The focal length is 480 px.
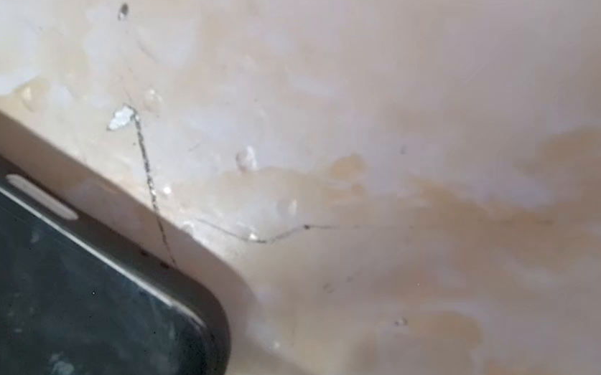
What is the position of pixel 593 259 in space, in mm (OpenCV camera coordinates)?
(51, 12, 99)

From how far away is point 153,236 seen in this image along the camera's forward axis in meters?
0.106

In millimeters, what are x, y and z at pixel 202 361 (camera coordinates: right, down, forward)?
(-22, 35, 103)

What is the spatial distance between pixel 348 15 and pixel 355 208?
0.035 meters

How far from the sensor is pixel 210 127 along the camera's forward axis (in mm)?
99

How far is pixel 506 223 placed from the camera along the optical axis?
0.323 ft

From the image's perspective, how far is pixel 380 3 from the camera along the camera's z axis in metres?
0.091

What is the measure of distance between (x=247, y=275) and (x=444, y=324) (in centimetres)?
4.1

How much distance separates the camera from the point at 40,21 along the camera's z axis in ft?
0.318

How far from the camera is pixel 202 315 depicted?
10.2 centimetres

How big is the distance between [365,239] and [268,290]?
2.3 cm

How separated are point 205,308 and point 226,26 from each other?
56 millimetres

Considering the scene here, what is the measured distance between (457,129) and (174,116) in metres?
0.055

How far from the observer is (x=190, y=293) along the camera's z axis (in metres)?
0.103

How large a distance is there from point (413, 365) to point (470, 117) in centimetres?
4.9

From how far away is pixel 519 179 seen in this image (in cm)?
9.6

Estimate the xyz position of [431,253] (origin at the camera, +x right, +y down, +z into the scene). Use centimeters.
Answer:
(2.4, 1.2, 10.1)

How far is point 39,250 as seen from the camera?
100 mm
